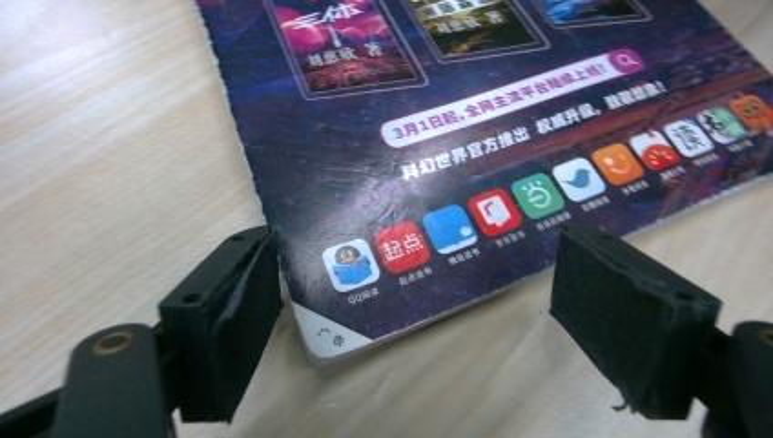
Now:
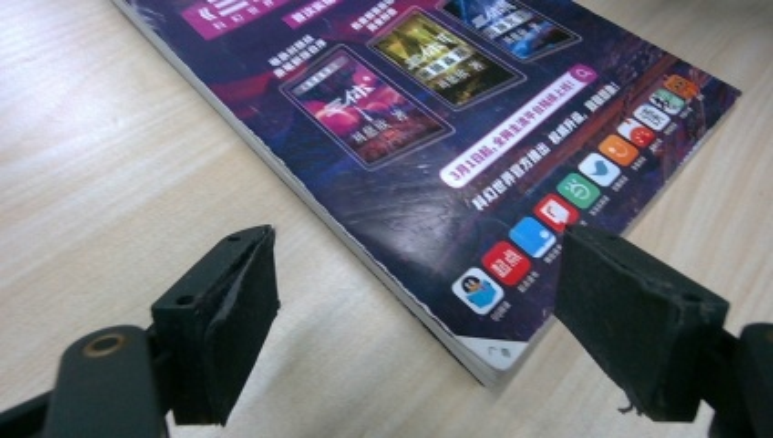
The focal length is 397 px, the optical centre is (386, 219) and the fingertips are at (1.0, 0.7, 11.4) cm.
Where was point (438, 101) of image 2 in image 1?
[426, 45]
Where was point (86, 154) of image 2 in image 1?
[77, 69]
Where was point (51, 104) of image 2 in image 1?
[33, 12]
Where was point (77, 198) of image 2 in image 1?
[70, 118]
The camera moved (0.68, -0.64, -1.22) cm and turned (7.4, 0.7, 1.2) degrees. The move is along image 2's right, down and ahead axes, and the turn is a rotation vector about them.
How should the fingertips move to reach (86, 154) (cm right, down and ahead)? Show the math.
Match in image 1: (77, 69)
Lens distortion: small
Without the rotation = (77, 69) rotated by (-7.4, -0.7, -1.2) degrees = (79, 130)
Shift in y = 130 - 154 = -24 px
Pixels from centre = 130 - 219 = -89 px
Depth = (focal length * move down - pixels from centre * move ahead) / shift = (397 * (-0.64) - (-89) * (-1.22)) / (-24) = (-254.08 - 108.58) / (-24) = -362.66 / (-24) = 15.1 cm
Right of the camera = (x - centre x) * depth / focal length = (86 - 386) * 15.1 / 397 = -11.4 cm
Down from the camera = (y - centre y) * depth / focal length = (154 - 219) * 15.1 / 397 = -2.5 cm
From the fingertips = (right, down, depth) - fingertips = (-11.4, -2.5, 15.1) - (1.0, 0.7, 11.4) = (-12.4, -3.2, 3.7) cm
If I closed now, would that point be between the fingertips? no
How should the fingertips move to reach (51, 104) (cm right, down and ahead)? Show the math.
Match in image 1: (33, 12)
Lens distortion: small
Without the rotation = (33, 12) rotated by (-7.4, -0.7, -1.2) degrees = (40, 79)
Shift in y = 79 - 104 = -25 px
Pixels from centre = 79 - 219 = -140 px
Depth = (focal length * move down - pixels from centre * move ahead) / shift = (397 * (-0.64) - (-140) * (-1.22)) / (-25) = (-254.08 - 170.8) / (-25) = -424.88 / (-25) = 17.0 cm
Right of the camera ≈ -14.5 cm
Down from the camera ≈ -4.9 cm
From the fingertips = (right, down, depth) - fingertips = (-14.5, -4.9, 17.0) - (1.0, 0.7, 11.4) = (-15.5, -5.6, 5.6) cm
If I closed now, would that point be between the fingertips? no
